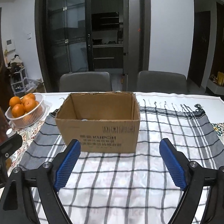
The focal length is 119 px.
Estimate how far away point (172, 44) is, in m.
1.227
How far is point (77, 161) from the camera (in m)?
0.345
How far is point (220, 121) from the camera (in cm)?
48.3
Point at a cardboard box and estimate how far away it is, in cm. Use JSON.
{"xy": [98, 128], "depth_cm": 29.9}
